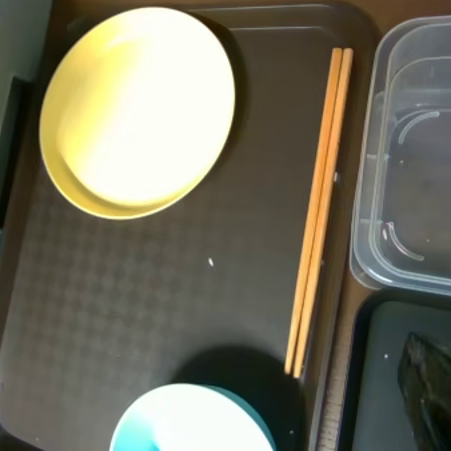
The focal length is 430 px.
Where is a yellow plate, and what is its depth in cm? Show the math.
Position in the image: (138, 108)
Edges: (60, 190), (214, 36)
Size in pixels = √((214 − 60)² + (190 − 36)²) = 218 px
Real size ≈ 18.5 cm
Distance from the camera = focal length × real size / size in pixels = 430 × 18.5 / 218 = 36.5 cm
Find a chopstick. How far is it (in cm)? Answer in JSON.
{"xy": [339, 102], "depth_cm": 31.5}
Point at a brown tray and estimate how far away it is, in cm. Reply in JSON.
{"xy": [138, 304], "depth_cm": 35.8}
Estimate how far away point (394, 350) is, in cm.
28.2
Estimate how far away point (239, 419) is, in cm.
27.7
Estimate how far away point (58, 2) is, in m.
0.44
